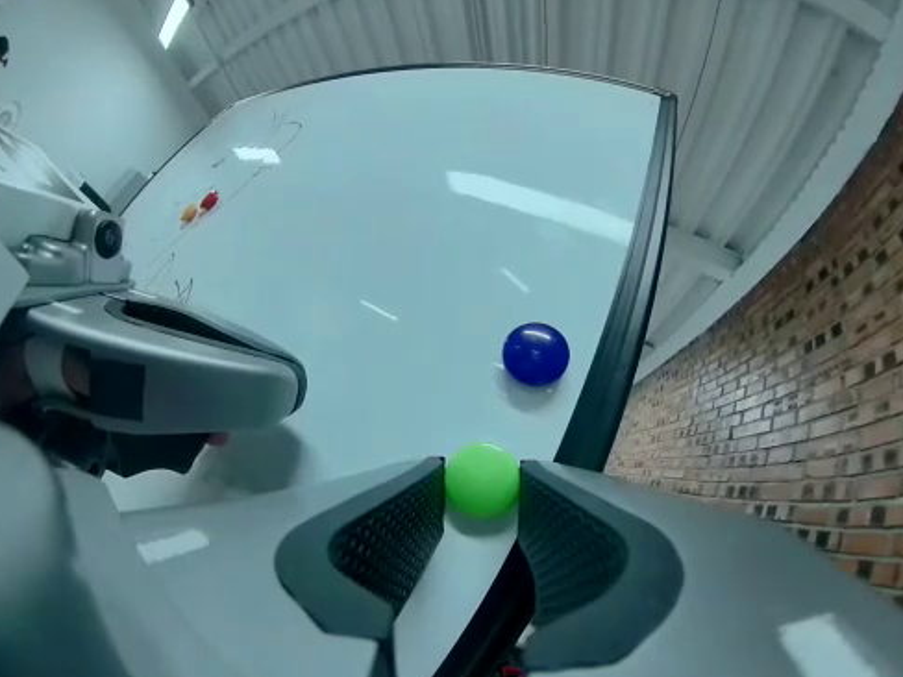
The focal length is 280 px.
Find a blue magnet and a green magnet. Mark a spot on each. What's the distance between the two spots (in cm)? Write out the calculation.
Blue magnet: pixel (537, 354), depth ≈ 11.7 cm
Green magnet: pixel (485, 480), depth ≈ 11.0 cm
Difference across the image ≈ 5.8 cm
Depth difference = 11.7 − 11.0 = 0.7 cm
Total distance = √(difference across the image² + depth difference²) = √(5.8² + 0.7²) = 5.8 cm
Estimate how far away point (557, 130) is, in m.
0.212
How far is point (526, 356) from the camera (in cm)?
11.7
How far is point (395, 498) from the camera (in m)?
0.074
